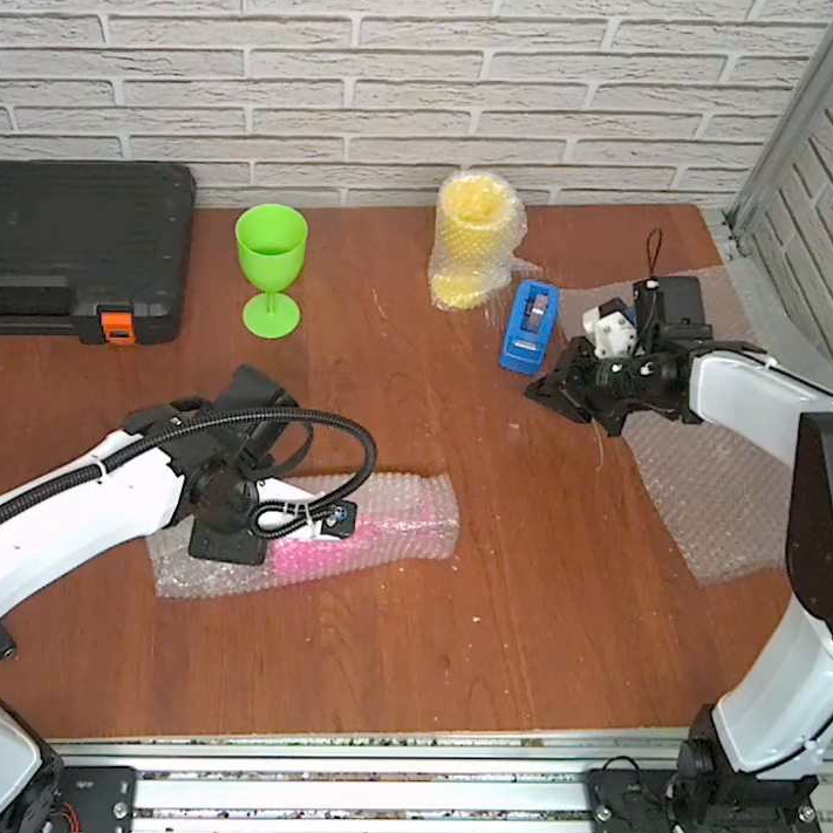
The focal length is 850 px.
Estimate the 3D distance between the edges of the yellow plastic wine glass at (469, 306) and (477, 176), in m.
0.174
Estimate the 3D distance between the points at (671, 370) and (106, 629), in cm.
59.9
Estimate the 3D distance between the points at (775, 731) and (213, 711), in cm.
47.7
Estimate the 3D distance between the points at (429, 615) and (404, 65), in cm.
65.9
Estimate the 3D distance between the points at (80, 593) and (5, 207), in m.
0.523
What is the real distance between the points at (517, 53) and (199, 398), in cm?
64.9
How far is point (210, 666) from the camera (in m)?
0.837
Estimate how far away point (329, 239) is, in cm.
120.6
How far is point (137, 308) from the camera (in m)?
1.029
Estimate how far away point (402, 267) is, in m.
1.170
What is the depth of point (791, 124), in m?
1.114
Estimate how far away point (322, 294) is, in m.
1.138
